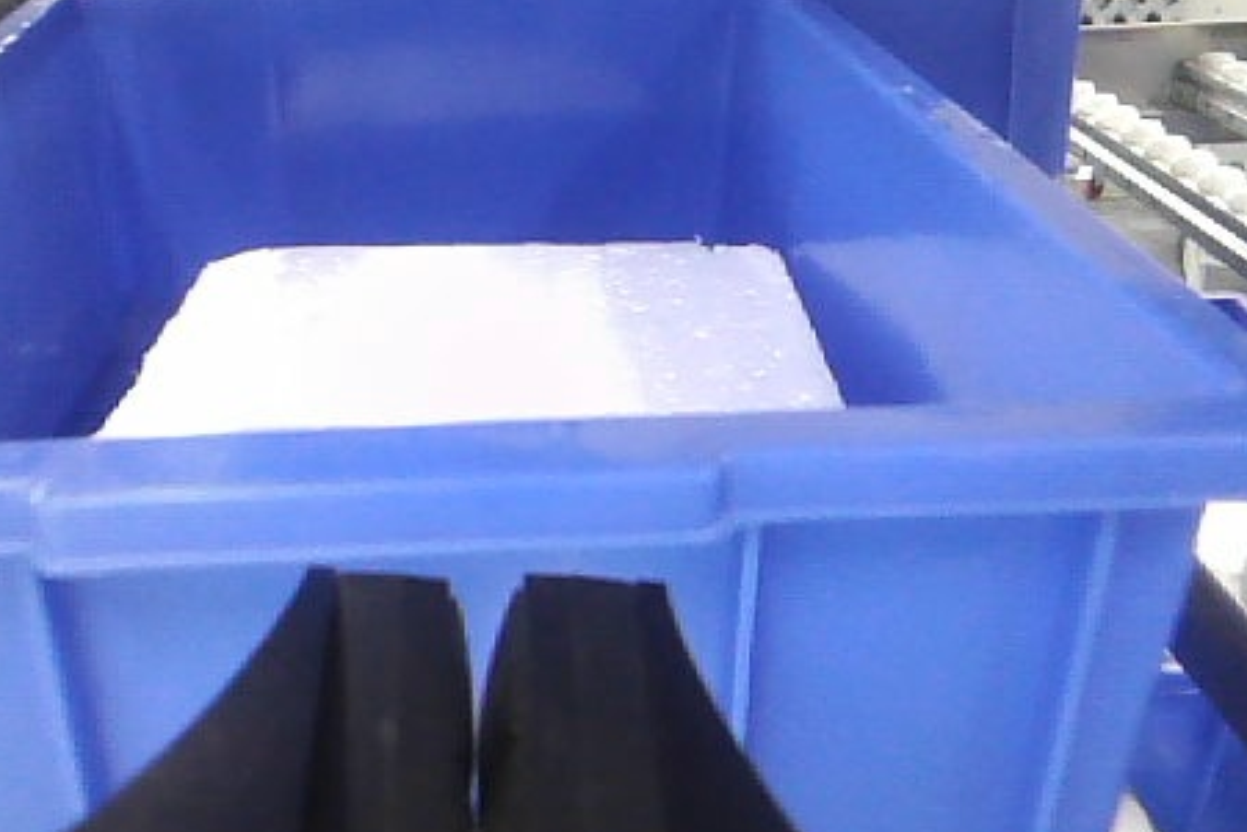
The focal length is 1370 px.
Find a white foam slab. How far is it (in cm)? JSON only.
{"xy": [474, 335], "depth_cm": 49.9}
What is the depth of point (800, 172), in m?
0.54
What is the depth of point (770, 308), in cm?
50.7
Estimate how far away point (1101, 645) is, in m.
0.28
